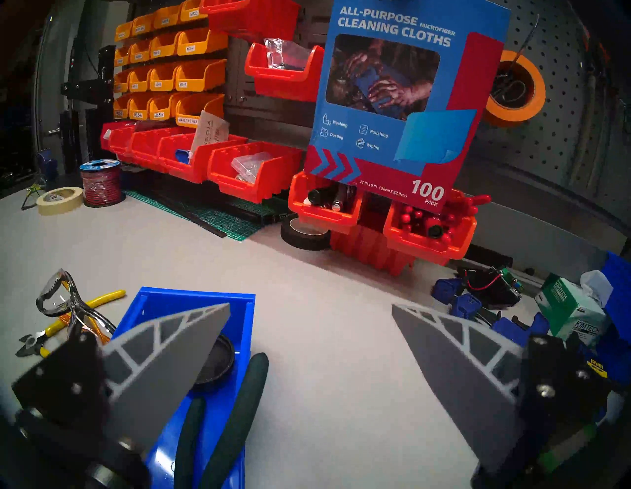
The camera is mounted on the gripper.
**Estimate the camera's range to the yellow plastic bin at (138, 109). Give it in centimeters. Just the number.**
56.4

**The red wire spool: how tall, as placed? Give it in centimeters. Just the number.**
8.4

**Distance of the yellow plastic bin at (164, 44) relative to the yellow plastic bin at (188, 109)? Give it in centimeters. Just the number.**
18.5

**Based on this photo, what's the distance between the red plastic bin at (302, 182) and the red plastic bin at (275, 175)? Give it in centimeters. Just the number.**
7.5

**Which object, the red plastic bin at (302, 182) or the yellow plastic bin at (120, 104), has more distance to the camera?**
yellow plastic bin

